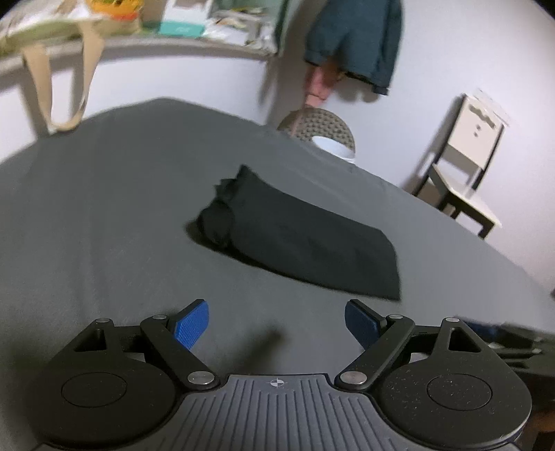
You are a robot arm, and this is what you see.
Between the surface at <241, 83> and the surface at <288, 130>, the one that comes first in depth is the surface at <241, 83>.
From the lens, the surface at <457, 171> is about 1329 millimetres away.
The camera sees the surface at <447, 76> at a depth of 1078 millimetres.
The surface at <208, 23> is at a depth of 571 millimetres.
